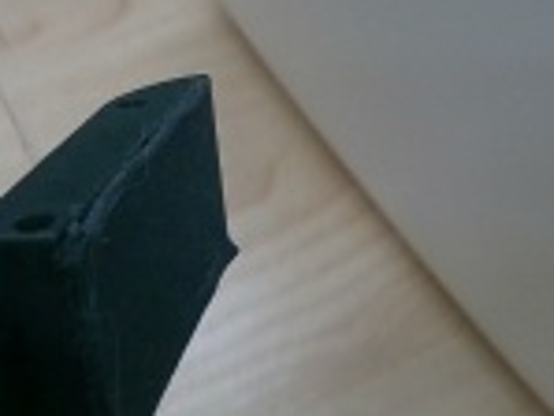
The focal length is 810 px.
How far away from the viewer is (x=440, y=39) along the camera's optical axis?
19.0cm

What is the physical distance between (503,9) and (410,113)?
0.194 ft

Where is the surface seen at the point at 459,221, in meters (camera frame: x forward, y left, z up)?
(0.221, -0.051, -0.004)

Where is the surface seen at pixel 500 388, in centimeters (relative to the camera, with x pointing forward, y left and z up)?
(23.4, -6.6, -5.4)

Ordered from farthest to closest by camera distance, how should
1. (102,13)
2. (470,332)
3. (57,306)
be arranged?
(102,13) → (470,332) → (57,306)

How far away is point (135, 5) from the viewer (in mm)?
326

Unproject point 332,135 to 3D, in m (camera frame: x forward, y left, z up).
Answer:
(0.274, -0.019, 0.024)

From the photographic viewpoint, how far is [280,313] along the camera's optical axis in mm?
249

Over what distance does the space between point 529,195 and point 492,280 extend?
0.041m

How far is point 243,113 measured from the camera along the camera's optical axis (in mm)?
296

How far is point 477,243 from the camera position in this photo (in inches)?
8.60

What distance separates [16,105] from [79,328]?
23.3 centimetres

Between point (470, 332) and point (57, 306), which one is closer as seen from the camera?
point (57, 306)

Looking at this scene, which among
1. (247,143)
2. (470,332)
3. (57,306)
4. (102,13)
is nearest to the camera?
(57,306)

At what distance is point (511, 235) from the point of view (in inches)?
7.93

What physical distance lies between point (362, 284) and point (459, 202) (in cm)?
5.1

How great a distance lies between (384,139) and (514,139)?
2.49 inches

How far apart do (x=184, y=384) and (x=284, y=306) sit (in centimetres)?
3.6

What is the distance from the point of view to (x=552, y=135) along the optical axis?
168 millimetres

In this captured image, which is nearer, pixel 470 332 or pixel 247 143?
pixel 470 332

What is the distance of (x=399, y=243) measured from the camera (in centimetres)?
26.3

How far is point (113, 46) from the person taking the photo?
31.3 centimetres
